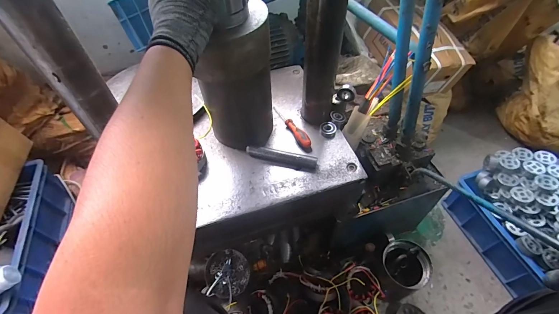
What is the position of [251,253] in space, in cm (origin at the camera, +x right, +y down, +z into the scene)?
(-8.6, 30.1, 88.4)

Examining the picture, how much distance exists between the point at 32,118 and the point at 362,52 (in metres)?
1.141

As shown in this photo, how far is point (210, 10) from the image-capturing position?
32.4cm

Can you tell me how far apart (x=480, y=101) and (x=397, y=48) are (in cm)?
91.2

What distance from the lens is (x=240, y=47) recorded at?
1.303 feet

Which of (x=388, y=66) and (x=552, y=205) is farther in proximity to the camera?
(x=552, y=205)

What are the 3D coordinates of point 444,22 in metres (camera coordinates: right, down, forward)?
(0.629, -0.517, 1.091)

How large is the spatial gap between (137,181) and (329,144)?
45.1 centimetres

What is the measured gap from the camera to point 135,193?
0.619 feet

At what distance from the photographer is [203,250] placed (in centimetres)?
84.7

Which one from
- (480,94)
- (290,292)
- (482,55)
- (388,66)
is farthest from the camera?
(480,94)

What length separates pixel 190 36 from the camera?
1.065 ft

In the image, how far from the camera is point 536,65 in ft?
3.119

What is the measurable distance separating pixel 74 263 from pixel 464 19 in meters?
1.264

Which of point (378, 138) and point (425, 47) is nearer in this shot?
point (425, 47)

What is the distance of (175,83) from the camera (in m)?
0.291

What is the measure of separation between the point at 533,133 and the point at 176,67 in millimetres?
1292

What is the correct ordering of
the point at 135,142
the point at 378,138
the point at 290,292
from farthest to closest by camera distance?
the point at 290,292 > the point at 378,138 > the point at 135,142

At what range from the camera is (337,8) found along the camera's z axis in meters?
0.443

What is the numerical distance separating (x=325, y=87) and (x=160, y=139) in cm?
40.3

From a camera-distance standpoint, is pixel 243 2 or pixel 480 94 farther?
pixel 480 94

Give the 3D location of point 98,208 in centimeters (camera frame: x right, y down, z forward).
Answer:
(-11.2, 3.2, 17.7)

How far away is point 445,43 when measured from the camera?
973mm
